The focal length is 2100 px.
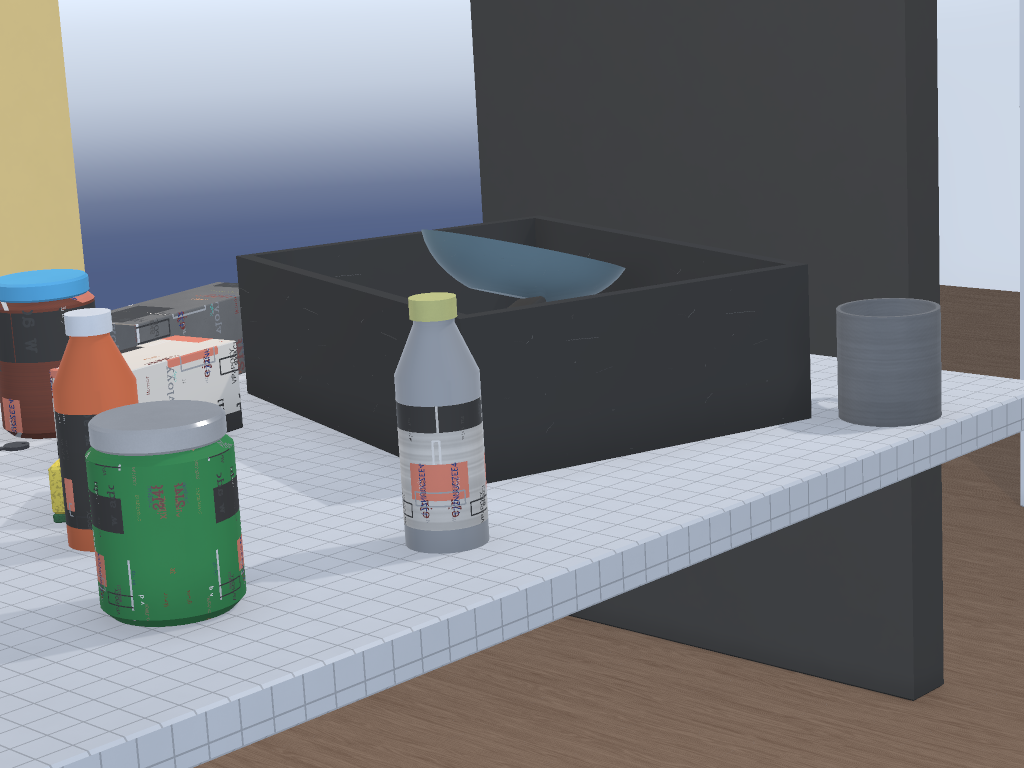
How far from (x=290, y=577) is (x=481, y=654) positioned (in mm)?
2198

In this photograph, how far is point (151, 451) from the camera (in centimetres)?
118.3

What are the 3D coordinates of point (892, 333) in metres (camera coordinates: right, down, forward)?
(0.282, -0.037, 1.558)

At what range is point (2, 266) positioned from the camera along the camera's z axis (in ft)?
13.977

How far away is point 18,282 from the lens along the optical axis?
167.0 centimetres

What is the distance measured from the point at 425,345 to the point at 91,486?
226 mm

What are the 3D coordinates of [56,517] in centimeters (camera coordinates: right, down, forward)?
(-31.2, 9.1, 143.6)

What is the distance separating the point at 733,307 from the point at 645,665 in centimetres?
187.8

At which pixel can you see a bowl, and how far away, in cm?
(518, 267), 167.2 cm

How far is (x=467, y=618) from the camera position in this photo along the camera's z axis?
121.4cm

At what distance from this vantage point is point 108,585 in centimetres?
121.1

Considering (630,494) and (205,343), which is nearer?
(630,494)

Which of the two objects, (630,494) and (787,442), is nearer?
(630,494)

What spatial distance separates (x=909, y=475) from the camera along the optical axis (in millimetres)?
1543

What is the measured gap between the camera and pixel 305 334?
168.3 centimetres

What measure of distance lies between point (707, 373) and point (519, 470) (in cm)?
17.0

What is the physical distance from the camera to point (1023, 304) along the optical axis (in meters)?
4.028

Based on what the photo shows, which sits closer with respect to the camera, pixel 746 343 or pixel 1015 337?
pixel 746 343
